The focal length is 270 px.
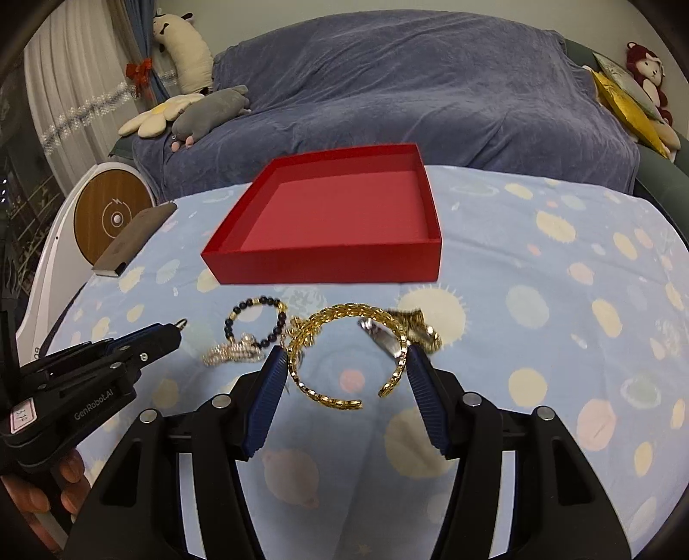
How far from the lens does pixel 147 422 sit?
0.055m

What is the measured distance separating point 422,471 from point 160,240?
515 mm

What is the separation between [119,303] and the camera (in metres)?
0.307

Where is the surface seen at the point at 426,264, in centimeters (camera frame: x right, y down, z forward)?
(7.1, -1.4, 22.3)

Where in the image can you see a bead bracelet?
(259,319)

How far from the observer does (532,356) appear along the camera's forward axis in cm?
16.9

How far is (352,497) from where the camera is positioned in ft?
0.426

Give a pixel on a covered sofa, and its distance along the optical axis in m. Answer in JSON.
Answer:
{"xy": [409, 86], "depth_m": 0.860}

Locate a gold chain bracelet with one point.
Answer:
(340,345)

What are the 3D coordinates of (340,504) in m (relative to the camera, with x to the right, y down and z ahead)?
(-0.002, 0.146, 0.127)

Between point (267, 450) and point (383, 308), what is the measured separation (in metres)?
0.152

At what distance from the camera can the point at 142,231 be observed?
0.421 m

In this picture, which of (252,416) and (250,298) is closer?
(252,416)

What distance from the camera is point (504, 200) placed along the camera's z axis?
309 mm

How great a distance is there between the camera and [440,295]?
0.229 m

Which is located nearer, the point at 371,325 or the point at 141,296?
the point at 371,325

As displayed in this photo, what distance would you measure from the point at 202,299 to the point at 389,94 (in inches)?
38.80

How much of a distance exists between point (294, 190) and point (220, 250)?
179 mm

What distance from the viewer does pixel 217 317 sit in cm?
25.6

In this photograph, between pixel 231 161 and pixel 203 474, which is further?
pixel 231 161
